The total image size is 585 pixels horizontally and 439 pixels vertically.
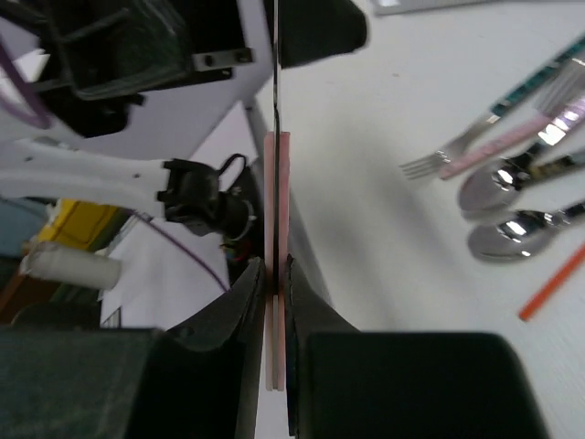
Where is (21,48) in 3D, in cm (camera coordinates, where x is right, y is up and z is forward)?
(-39.1, 25.5, 51.0)

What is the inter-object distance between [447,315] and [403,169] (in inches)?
6.53

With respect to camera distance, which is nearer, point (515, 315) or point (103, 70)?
point (103, 70)

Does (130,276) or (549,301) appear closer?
(549,301)

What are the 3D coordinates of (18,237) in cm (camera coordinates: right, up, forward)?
(-243.4, -10.9, 314.1)

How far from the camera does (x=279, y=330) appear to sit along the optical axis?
132 mm

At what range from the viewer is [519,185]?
0.985 feet

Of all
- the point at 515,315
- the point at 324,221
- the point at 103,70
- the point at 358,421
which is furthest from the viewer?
the point at 324,221

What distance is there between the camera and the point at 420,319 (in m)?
0.334

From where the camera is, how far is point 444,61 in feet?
1.336

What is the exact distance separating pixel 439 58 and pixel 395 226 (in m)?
0.207

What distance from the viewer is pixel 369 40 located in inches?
20.22

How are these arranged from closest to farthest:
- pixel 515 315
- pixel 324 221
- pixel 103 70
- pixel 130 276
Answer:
pixel 103 70
pixel 515 315
pixel 324 221
pixel 130 276

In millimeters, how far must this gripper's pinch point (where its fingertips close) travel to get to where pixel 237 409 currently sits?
86

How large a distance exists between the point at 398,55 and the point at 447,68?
8.4 cm

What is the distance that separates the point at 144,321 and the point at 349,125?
0.556 meters

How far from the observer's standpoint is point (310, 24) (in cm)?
17.3

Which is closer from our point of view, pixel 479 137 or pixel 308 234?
pixel 479 137

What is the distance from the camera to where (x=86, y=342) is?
33 millimetres

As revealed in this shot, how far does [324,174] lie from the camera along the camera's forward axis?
49.2 cm

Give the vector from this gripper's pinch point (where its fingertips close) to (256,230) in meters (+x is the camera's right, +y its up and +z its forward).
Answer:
(-0.048, 0.008, 0.389)

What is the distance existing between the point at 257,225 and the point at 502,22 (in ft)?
1.266

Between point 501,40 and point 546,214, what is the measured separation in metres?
0.200

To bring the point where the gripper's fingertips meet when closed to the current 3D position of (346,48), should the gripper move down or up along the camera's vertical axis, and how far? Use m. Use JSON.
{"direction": "up", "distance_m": 0.098}

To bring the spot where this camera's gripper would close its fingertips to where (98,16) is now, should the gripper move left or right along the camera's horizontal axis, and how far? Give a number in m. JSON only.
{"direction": "left", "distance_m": 0.077}

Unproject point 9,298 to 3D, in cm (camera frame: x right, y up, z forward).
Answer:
(-247.4, -64.3, 309.0)

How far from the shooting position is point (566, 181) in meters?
0.285
